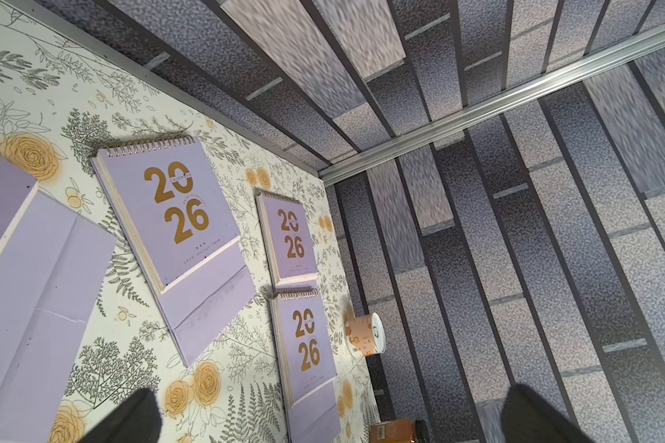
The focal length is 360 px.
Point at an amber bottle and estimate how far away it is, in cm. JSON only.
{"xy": [396, 432], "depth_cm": 66.8}
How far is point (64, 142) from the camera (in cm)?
31.3
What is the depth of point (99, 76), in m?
0.370
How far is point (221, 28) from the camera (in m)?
0.453
